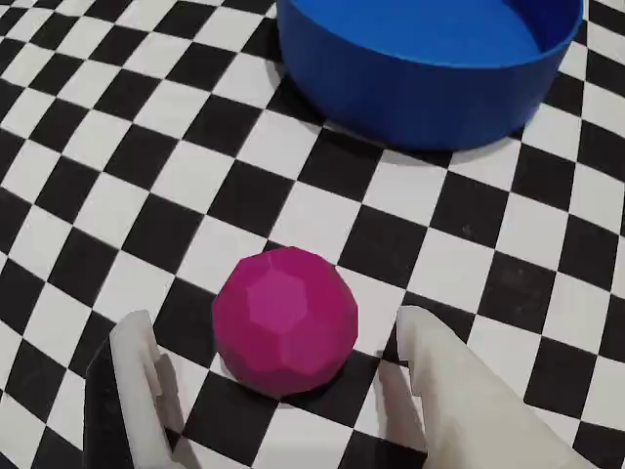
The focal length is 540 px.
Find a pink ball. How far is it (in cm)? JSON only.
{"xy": [285, 310], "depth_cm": 10.8}
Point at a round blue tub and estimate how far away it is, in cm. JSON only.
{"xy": [415, 73], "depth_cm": 12.8}
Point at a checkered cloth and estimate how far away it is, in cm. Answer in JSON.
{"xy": [166, 156], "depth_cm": 15.8}
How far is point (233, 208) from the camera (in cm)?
15.2
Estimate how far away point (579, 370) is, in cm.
13.6
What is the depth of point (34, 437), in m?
0.119
